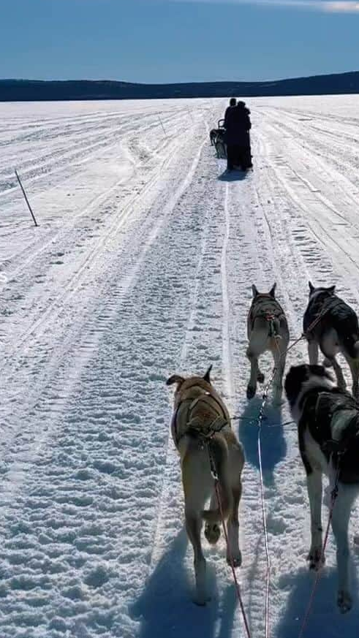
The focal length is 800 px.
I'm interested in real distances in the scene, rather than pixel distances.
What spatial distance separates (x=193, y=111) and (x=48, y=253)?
1685 inches

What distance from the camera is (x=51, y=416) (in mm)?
6104

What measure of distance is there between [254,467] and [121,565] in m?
1.38

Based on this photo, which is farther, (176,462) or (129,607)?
(176,462)

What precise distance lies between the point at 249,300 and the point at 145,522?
13.8 ft

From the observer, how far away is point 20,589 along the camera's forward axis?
4159 millimetres

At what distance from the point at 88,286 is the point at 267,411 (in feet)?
12.5

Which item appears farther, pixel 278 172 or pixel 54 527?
pixel 278 172

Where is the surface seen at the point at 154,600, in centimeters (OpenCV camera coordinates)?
(-12, 135, 405)

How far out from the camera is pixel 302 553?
4.40 metres

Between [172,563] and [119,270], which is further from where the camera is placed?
[119,270]

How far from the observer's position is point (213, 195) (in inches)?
629

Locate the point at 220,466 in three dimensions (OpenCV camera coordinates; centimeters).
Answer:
(19, 68, 382)

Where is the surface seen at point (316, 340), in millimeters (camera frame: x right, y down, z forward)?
(1086, 163, 6388)

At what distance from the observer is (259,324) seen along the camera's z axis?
6040 millimetres

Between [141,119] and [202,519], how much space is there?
40861 millimetres

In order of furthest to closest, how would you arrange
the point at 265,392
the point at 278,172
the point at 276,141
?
the point at 276,141 > the point at 278,172 > the point at 265,392

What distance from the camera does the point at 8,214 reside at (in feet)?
47.2

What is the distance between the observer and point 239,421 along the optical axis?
6.06 m

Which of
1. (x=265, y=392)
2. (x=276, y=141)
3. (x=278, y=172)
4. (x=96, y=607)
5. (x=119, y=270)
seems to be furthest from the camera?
(x=276, y=141)

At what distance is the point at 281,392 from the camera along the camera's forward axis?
21.2 ft

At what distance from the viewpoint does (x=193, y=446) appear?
3866 mm

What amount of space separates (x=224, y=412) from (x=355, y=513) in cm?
107
